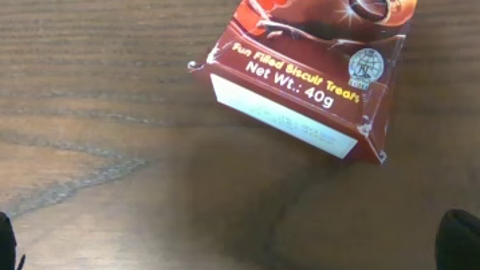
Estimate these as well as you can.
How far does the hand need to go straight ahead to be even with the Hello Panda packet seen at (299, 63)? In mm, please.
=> About 60 mm.
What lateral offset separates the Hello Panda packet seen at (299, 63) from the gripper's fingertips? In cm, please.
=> 2.6 cm right.
